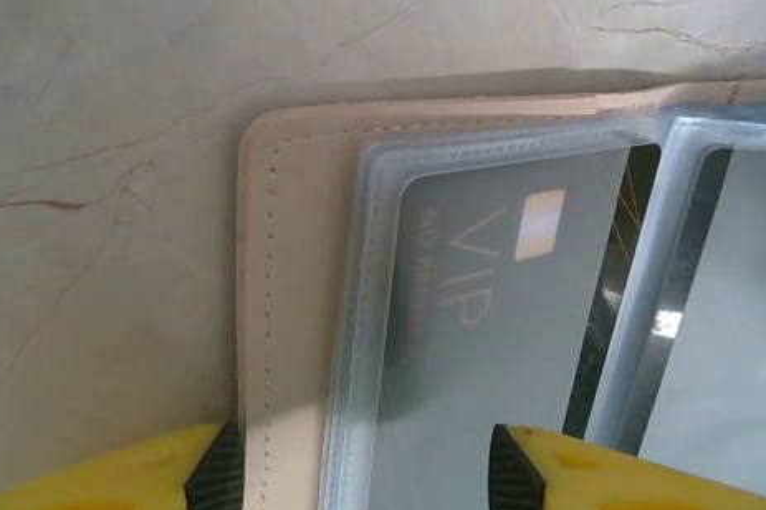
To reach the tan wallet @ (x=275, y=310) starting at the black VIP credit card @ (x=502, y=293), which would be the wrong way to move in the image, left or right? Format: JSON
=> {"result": "right"}
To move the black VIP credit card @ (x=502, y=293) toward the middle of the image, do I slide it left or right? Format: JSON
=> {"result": "left"}
